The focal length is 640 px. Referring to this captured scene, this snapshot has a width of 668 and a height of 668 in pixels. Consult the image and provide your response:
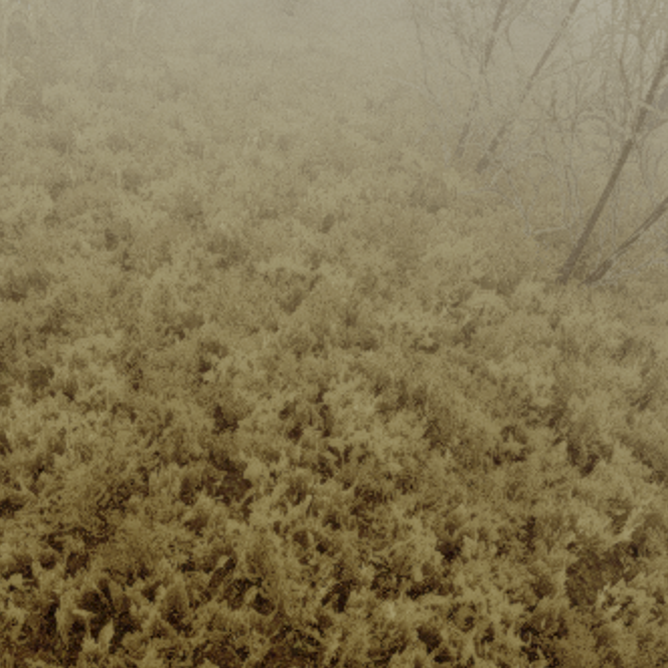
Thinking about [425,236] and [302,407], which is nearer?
[302,407]

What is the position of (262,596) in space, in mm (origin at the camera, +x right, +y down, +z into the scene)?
(-515, 1838, 4826)

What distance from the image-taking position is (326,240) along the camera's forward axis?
7.93 metres

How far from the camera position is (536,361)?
6.45 metres

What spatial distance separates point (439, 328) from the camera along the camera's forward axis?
705 centimetres

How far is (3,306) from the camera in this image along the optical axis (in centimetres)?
623

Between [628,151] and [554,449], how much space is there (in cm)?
354

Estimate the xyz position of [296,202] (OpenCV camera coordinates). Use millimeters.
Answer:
(-468, -1668, 7886)

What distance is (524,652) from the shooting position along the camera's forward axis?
4558 millimetres

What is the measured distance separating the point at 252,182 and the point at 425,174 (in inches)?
110

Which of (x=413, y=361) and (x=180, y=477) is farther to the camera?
(x=413, y=361)

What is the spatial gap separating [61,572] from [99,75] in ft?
29.7

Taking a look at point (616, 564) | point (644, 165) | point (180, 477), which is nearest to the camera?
point (180, 477)

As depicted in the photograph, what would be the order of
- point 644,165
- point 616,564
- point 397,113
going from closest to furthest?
point 616,564, point 644,165, point 397,113

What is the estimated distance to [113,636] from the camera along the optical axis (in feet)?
15.0

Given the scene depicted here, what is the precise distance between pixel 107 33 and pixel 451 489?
32.8 ft

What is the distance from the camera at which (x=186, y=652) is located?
4.25m

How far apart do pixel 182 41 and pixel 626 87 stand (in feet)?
25.2

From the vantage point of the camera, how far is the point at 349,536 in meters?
5.05

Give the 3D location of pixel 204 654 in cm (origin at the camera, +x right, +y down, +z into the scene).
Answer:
(-88, 213, 460)

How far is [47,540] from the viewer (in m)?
4.96

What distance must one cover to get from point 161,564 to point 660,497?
403 cm

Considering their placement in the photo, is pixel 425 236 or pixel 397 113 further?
pixel 397 113
